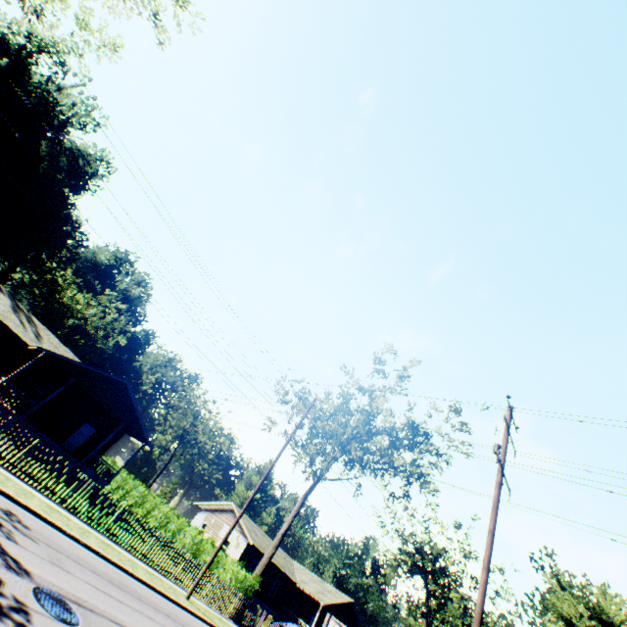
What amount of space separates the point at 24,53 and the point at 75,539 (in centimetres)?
6230

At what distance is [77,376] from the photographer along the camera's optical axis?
22.4m

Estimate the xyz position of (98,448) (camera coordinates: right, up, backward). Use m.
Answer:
(-15.82, -9.91, -23.06)

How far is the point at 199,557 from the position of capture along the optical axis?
21.9 metres

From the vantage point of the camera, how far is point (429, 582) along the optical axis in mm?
41312

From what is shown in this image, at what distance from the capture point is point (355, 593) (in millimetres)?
77438

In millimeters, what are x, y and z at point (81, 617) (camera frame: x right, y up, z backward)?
(-4680, -6144, -6332)

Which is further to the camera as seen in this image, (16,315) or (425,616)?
(425,616)

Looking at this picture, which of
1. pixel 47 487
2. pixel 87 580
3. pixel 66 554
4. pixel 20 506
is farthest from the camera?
pixel 47 487

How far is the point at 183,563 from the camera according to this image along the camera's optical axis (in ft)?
54.6

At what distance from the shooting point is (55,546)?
345 inches

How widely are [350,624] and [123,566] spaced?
4108 centimetres

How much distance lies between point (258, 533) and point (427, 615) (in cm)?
2646

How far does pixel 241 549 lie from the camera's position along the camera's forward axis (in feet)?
111

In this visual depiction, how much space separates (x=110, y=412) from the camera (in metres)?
24.5

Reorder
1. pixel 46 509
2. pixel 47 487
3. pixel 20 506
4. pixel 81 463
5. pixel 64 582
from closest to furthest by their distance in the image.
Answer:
1. pixel 64 582
2. pixel 20 506
3. pixel 46 509
4. pixel 47 487
5. pixel 81 463

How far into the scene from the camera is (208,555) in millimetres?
21797

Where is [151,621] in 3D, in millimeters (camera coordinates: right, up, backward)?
(-4643, -8822, -8977)

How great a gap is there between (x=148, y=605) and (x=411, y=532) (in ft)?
148

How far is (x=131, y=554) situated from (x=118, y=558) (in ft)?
9.95

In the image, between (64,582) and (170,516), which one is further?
(170,516)

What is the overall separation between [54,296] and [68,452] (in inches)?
1530

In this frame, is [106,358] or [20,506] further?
[106,358]
